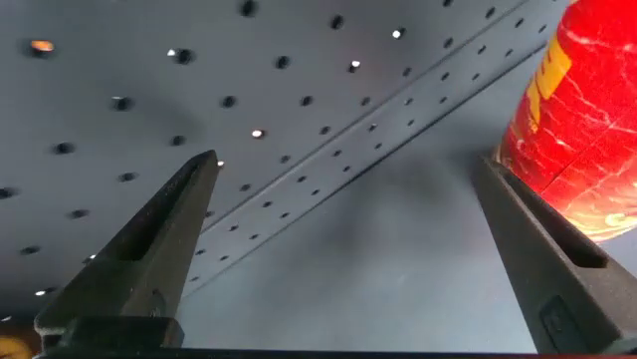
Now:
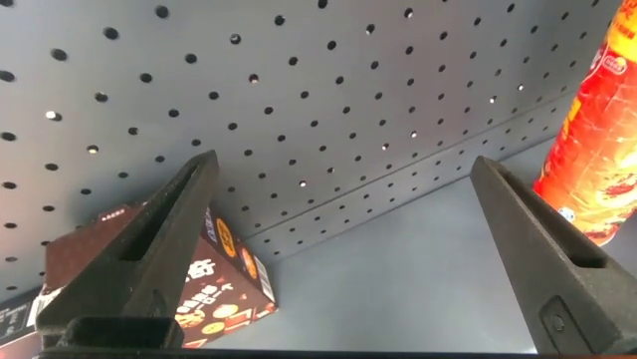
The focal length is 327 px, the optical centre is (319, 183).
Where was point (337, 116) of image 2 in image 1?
[108, 121]
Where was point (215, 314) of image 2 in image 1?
out of view
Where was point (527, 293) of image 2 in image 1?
on the gripper
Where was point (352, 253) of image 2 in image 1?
[272, 280]
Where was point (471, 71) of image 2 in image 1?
out of view
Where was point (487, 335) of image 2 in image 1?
out of view
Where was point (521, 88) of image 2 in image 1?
out of view
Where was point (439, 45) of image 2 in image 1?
out of view
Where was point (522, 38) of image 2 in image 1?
out of view
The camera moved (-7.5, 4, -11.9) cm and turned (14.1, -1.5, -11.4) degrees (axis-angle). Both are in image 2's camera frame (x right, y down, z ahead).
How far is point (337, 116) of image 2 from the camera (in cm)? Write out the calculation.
In image 1: (108, 121)
Lens distortion: small
Corrected for the turn = (108, 121) rotated by (-14.1, 1.5, 11.4) degrees = (134, 164)
Shift in x = 134 - 337 = -203 px
Pixels from centre = 134 - 319 = -185 px
Depth = (focal length * move right - pixels from centre * move ahead) / shift = (327 * (-7.5) - (-185) * (-11.9)) / (-203) = (-2452.5 - 2201.5) / (-203) = -4654 / (-203) = 22.9 cm
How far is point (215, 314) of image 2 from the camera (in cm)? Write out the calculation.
In image 1: out of view, so can't triangulate
Estimated depth ≈ 25.5 cm
